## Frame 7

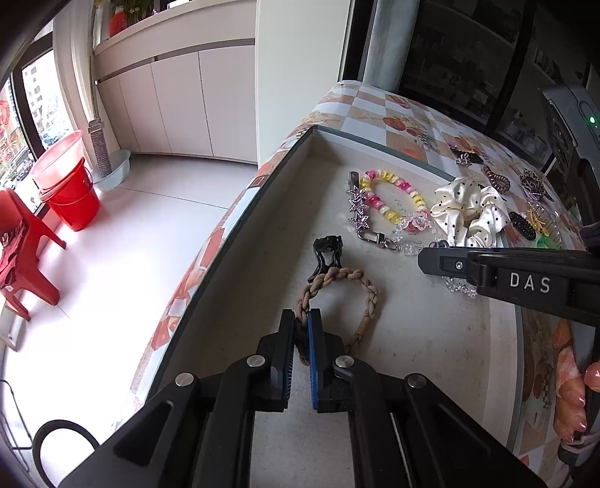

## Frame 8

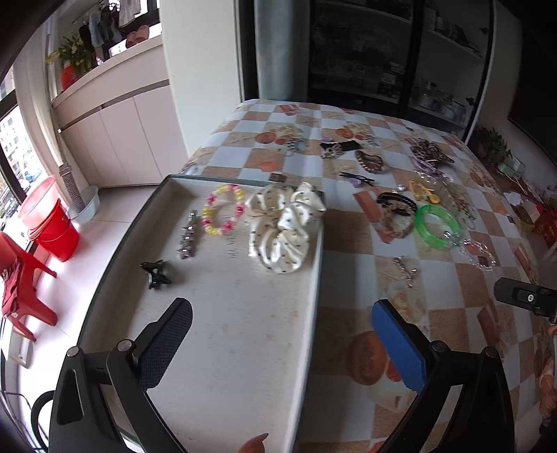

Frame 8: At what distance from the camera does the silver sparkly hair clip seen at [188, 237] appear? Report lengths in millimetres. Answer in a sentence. The camera is separated from the silver sparkly hair clip seen at [188, 237] by 231 mm.
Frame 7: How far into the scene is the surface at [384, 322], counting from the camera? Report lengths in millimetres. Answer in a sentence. The surface at [384, 322] lies at roughly 136 mm from the camera.
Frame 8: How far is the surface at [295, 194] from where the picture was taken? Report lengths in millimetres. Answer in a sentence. Relative to the camera, the surface at [295, 194] sits at a depth of 217 mm.
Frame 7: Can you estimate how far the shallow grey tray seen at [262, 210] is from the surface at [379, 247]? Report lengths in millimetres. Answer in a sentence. The direct distance between the surface at [379, 247] and the shallow grey tray seen at [262, 210] works out to 88 mm.
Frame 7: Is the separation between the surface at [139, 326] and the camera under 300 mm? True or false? false
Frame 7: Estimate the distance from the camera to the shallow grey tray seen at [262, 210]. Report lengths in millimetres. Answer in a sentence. The z-distance from the camera to the shallow grey tray seen at [262, 210] is 150 mm.
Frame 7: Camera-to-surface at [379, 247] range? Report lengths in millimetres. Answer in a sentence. The distance from the camera to the surface at [379, 247] is 166 mm.
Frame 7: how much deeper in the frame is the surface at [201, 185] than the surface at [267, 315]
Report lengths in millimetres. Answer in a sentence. Along the optical axis, the surface at [201, 185] lies beyond the surface at [267, 315] by 876 mm.
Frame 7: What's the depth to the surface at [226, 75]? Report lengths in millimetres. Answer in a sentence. The picture puts the surface at [226, 75] at a depth of 652 mm.
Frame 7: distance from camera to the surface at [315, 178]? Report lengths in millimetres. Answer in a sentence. Relative to the camera, the surface at [315, 178] sits at a depth of 202 mm.
